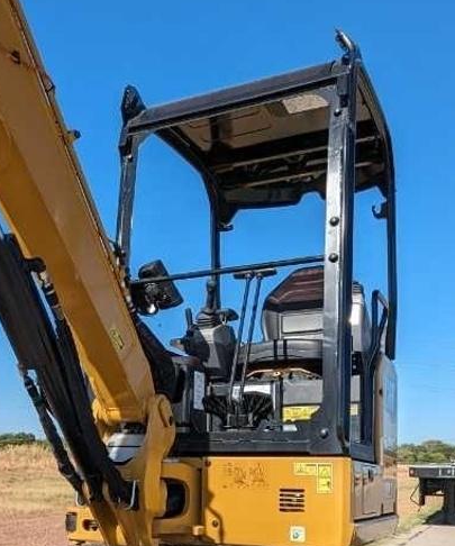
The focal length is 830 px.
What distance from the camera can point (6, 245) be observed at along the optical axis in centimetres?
328

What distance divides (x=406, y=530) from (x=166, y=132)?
46.4 ft

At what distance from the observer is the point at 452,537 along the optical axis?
54.1ft

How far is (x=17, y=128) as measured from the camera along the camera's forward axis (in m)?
3.32

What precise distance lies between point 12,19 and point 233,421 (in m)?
2.52

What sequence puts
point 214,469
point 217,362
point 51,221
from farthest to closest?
1. point 217,362
2. point 214,469
3. point 51,221

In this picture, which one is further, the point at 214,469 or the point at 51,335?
the point at 214,469

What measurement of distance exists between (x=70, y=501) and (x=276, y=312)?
767 inches

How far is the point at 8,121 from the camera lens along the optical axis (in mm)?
3274

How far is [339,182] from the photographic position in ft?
14.5

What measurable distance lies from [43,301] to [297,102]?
7.58ft

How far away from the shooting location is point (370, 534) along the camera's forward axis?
4674 mm

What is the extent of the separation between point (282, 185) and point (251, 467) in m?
2.74

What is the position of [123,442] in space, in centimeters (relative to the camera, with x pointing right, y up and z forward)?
(-53, -86, 411)

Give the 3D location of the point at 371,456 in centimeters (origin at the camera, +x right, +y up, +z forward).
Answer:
(85, -109, 491)

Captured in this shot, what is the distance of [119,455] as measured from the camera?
13.3ft

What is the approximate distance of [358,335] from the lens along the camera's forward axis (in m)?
5.12

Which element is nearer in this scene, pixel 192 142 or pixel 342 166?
pixel 342 166

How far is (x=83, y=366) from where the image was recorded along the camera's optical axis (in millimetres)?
4035

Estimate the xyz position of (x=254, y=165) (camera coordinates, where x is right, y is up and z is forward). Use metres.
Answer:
(0.18, 0.77, 6.23)

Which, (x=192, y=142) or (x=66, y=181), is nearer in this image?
(x=66, y=181)

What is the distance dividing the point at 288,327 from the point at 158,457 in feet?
5.35

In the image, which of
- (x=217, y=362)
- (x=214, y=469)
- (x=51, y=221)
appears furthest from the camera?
(x=217, y=362)
